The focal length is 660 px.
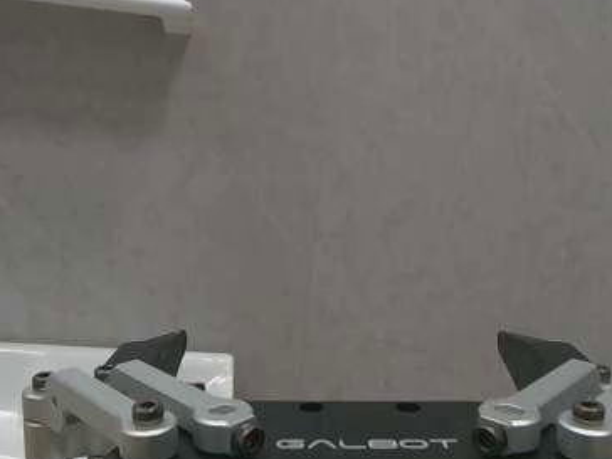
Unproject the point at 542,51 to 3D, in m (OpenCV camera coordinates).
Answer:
(0.278, -0.210, 0.753)

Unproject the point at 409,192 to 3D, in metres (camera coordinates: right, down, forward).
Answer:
(0.121, -0.044, 0.762)

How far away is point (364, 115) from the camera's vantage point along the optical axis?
744 millimetres

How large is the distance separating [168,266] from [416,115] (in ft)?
1.088

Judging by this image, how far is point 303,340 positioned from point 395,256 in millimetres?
147

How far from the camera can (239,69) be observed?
0.722 metres

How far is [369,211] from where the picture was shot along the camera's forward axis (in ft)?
2.496

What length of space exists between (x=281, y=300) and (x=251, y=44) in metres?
0.294

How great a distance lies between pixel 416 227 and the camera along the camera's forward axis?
2.521 ft

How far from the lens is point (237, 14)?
713 millimetres

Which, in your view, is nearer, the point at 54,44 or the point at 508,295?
the point at 54,44

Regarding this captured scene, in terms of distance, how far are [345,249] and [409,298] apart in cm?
9.8

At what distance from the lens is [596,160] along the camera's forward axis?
0.777 metres

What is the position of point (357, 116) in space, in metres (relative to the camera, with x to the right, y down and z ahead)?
(0.059, -0.130, 0.743)

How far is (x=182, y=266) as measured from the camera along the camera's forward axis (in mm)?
744

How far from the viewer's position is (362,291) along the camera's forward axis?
775 mm

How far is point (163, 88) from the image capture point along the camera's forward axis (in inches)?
28.10

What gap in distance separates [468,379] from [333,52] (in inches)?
16.63

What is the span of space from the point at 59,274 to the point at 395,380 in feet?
1.341
